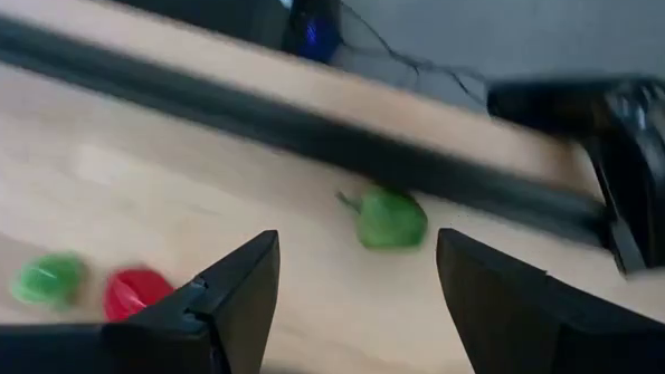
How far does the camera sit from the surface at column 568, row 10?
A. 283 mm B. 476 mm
B. 476 mm
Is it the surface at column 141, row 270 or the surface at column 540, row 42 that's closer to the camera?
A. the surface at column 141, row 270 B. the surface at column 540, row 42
A. the surface at column 141, row 270
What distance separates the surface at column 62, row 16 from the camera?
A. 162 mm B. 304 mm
A. 162 mm
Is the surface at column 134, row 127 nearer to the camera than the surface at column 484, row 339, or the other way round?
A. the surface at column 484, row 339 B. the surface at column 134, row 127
A. the surface at column 484, row 339
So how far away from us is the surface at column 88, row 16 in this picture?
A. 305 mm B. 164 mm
B. 164 mm
